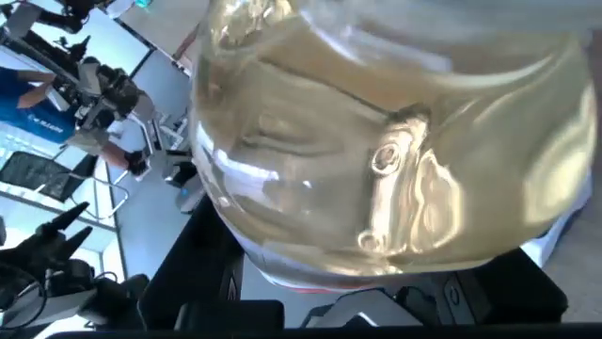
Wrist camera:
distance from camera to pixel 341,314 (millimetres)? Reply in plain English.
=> The picture puts pixel 341,314 at a depth of 911mm.
